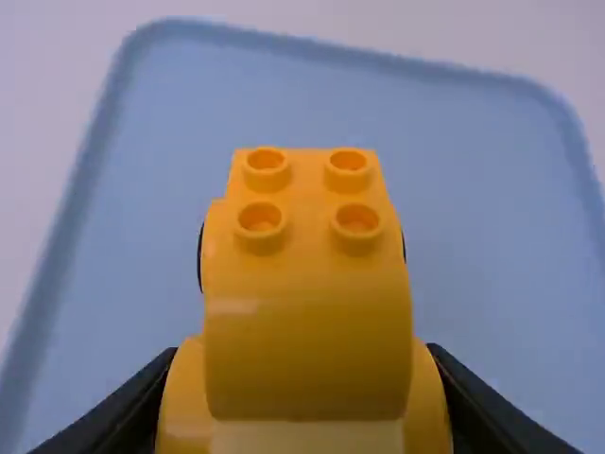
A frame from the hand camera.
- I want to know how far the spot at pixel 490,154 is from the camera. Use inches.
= 8.4
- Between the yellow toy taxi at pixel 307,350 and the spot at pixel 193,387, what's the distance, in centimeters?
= 2.7
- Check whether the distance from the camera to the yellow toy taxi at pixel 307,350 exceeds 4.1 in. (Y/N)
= N
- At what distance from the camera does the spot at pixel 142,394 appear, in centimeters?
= 6.8
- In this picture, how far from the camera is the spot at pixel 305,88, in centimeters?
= 21.5
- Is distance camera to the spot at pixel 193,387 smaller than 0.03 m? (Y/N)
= N
